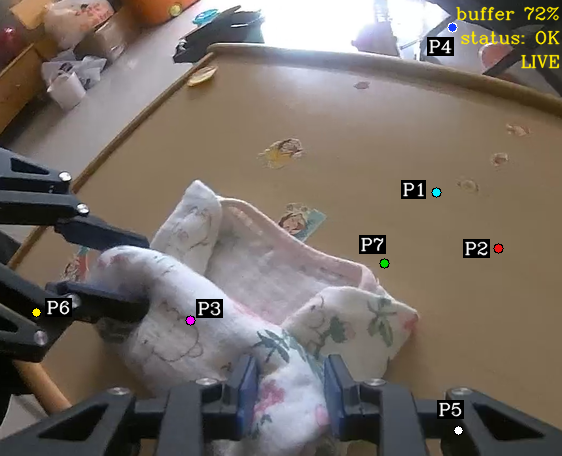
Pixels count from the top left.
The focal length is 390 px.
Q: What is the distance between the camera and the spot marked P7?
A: Close to 209 mm.
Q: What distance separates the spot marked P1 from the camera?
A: It's roughly 229 mm from the lens.
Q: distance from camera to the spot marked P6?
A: 157 mm or so.
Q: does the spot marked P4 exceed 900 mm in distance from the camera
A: Yes
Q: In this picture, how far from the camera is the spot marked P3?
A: I'd say 174 mm.
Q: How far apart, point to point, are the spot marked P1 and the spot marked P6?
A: That's roughly 227 mm.
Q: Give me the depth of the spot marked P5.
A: It's roughly 70 mm from the lens.
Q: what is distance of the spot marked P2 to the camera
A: The spot marked P2 sits about 194 mm away.
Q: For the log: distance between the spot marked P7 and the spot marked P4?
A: roughly 1308 mm
